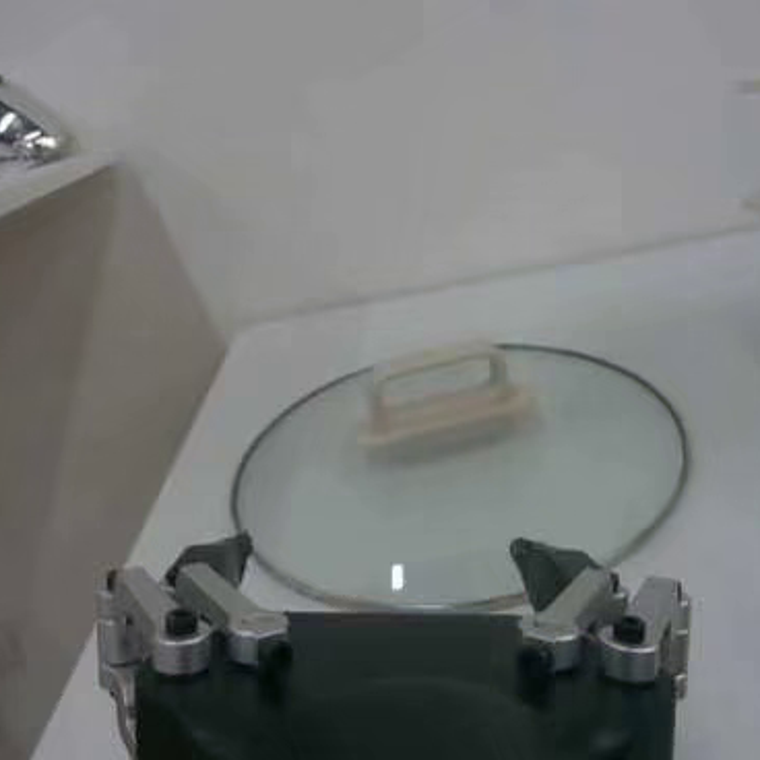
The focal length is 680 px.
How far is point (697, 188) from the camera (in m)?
0.650
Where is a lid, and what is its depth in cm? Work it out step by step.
Pixel: (459, 465)
Edge pixels: (236, 475), (684, 475)
Apparent size = 684 - 236 = 448 px
Actual size ~ 27.4 cm
Distance = focal length * actual size / apparent size = 680 * 27.4 / 448 = 41.6 cm
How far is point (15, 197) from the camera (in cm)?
47.9
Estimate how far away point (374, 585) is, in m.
0.341
